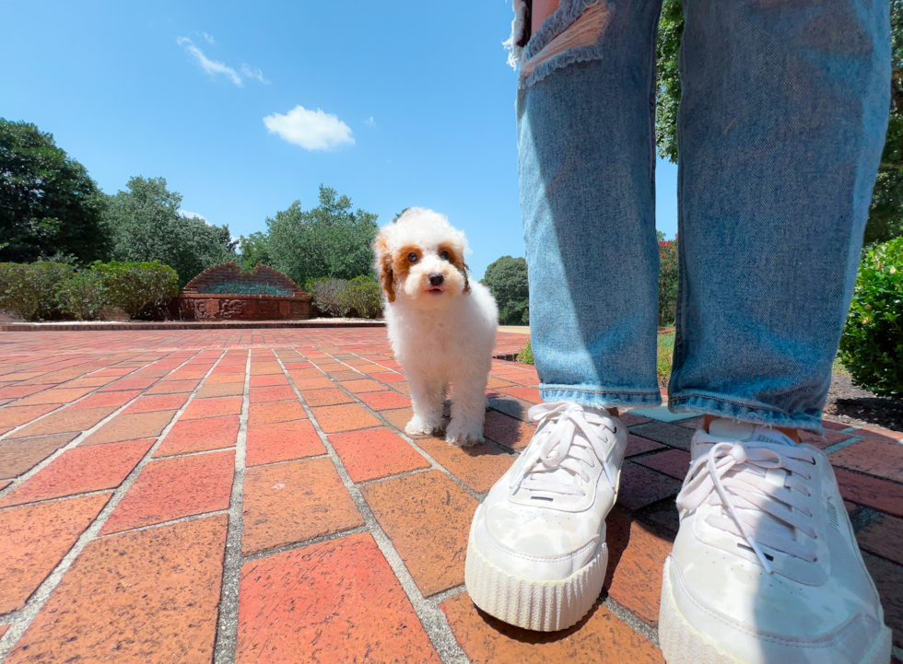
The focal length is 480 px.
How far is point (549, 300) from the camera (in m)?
0.463
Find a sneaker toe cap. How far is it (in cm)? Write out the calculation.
Position in the image: (533, 543)
Edges: (471, 531), (593, 555)
Size in pixels = sqrt((593 - 471)^2 + (555 - 531)^2) = 124 px
Physical size ≈ 8.8 cm
Distance = focal length * physical size / size in pixels = 480 * 8.8 / 124 = 34.1 cm
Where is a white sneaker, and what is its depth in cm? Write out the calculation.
Position in the image: (549, 521)
Edges: (512, 623), (588, 409)
Size in pixels = sqrt((588 - 512)^2 + (623 - 409)^2) = 227 px
Physical size ≈ 16.9 cm
Distance = focal length * physical size / size in pixels = 480 * 16.9 / 227 = 35.7 cm
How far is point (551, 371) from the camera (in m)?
0.465
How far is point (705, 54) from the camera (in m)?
0.403
